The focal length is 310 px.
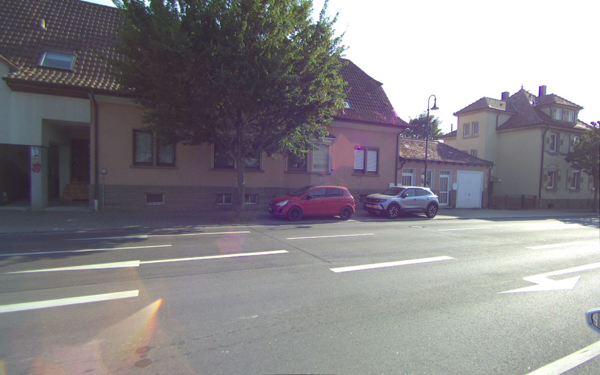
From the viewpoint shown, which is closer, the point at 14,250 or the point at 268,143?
the point at 14,250

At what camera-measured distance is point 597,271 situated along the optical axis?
5757 mm

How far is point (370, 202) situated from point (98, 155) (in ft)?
40.4

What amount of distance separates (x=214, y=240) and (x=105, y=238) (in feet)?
9.06

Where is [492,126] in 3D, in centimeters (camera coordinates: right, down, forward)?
(1708, -549, 2756)

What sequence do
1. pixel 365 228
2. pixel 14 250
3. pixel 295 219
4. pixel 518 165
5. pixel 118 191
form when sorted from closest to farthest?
pixel 14 250 < pixel 365 228 < pixel 295 219 < pixel 118 191 < pixel 518 165

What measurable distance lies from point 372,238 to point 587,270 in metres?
4.37

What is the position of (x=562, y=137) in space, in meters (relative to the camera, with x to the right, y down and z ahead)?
(21.86, -4.23, 25.88)

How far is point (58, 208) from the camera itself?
12.2 metres

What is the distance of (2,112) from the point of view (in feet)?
38.4

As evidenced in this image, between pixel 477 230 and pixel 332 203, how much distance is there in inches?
221

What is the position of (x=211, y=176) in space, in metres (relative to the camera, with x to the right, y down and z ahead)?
(-4.37, -0.63, 14.85)

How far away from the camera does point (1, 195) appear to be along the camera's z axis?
12.5 metres

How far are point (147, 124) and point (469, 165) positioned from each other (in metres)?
20.5

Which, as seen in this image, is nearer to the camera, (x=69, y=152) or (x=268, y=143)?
(x=268, y=143)

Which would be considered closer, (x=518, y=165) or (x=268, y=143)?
(x=268, y=143)

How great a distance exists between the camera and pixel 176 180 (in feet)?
46.9

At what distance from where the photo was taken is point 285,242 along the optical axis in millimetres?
8003

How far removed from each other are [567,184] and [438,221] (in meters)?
21.6

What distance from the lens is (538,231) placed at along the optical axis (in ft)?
35.3

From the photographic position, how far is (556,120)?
26008 mm

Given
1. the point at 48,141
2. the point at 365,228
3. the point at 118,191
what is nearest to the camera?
the point at 365,228

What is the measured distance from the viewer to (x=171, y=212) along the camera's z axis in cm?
1311
